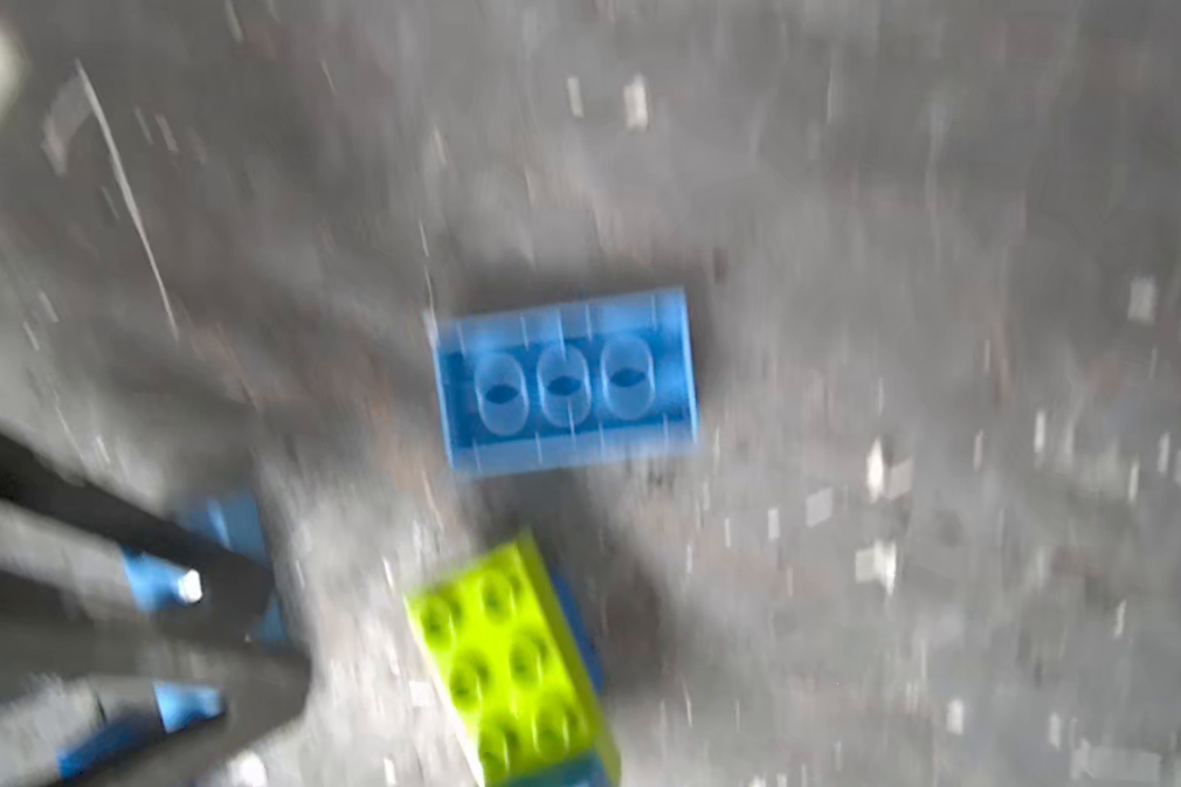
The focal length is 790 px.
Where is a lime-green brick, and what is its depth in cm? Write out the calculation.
Location: (496, 634)
Endpoints: (454, 710), (580, 654)
Apparent size = sqrt((580 - 454)^2 + (710 - 654)^2) = 138 px
Real size ≈ 3.3 cm
Depth = focal length * real size / apparent size = 790 * 3.3 / 138 = 18.9 cm
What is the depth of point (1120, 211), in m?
0.201
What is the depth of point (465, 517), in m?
0.228
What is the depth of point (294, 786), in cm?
24.5
